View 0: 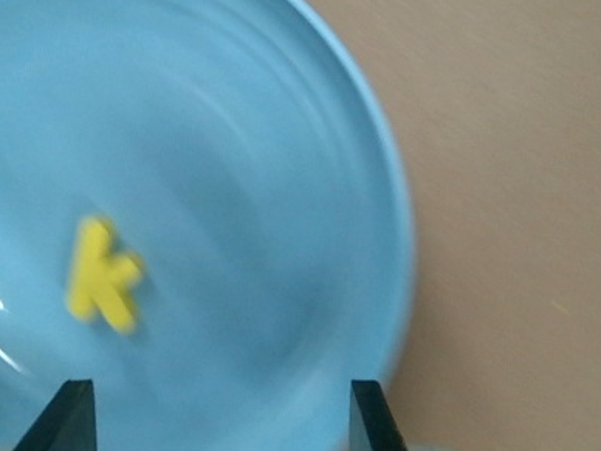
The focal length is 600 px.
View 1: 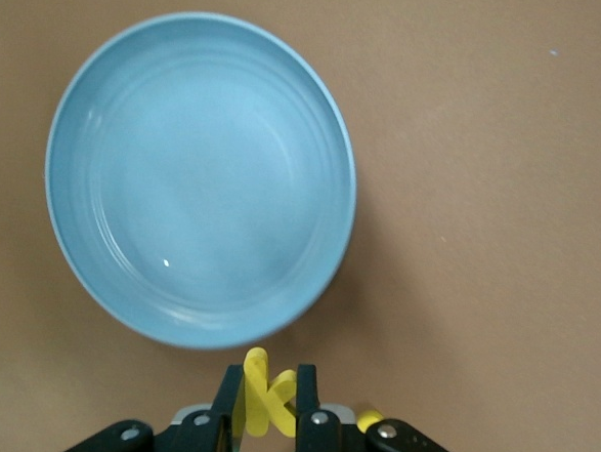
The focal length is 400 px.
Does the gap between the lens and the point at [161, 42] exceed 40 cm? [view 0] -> No
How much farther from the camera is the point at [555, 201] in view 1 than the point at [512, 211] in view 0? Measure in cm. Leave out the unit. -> 3.1
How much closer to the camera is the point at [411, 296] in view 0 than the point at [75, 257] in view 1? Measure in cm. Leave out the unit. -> 5.1
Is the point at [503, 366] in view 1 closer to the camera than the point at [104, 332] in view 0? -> No
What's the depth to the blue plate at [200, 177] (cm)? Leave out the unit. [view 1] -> 25.7
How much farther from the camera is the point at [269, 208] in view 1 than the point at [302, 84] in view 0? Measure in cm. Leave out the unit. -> 7.2
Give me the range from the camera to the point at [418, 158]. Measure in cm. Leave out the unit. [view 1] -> 23.8
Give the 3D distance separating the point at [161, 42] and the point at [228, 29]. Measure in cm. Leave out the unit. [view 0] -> 2.2
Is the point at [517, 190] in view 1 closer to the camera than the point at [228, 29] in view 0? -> No
